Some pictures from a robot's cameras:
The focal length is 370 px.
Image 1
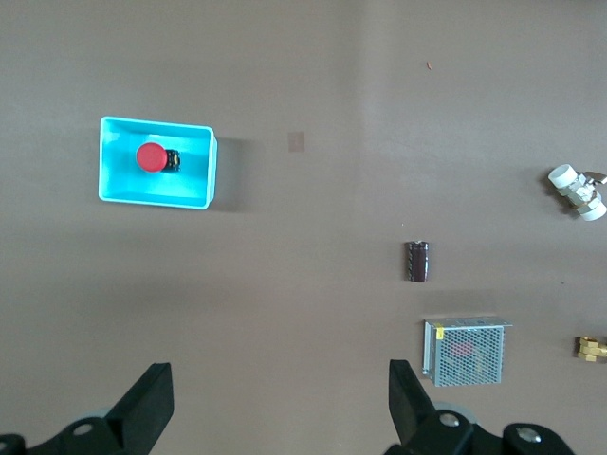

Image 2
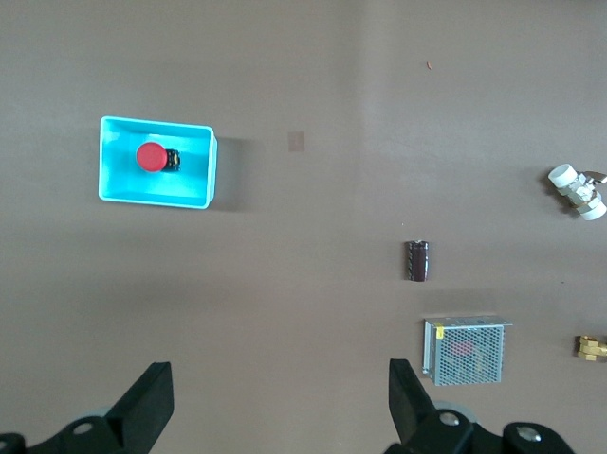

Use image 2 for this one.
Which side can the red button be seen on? Left.
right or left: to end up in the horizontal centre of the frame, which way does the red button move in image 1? Right.
